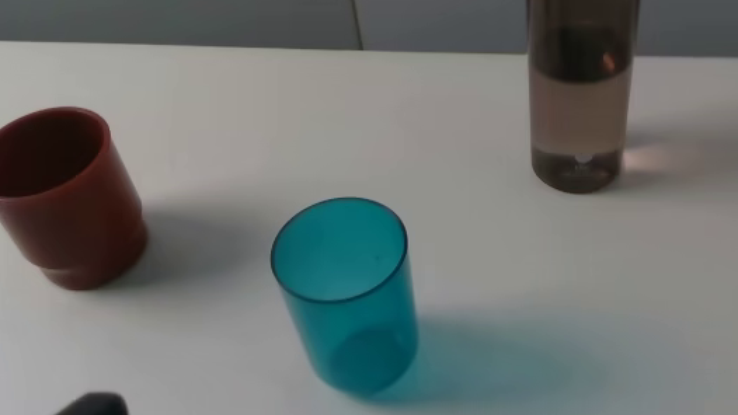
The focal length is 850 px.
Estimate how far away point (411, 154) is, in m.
0.609
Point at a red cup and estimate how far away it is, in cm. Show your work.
Pixel: (62, 196)
Opposite edges: (26, 115), (99, 285)
Apparent size = sqrt((99 - 26)**2 + (285 - 115)**2) = 185 px
Physical size ~ 11.3 cm
Depth = focal length * physical size / apparent size = 850 * 11.3 / 185 = 51.9 cm
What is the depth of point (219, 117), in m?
0.650
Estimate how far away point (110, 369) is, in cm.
49.9
